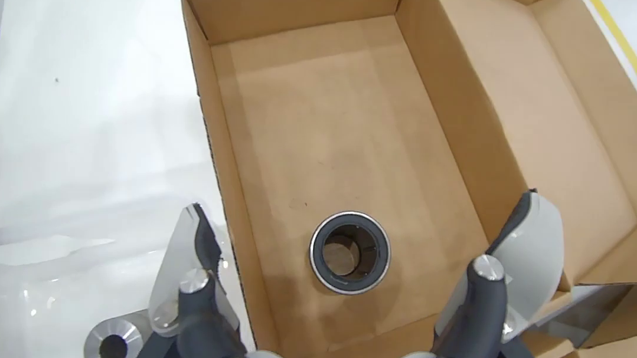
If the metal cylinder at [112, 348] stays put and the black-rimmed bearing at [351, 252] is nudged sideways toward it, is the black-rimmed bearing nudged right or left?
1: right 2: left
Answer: 2
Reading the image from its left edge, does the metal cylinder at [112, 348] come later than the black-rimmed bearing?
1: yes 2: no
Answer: 2
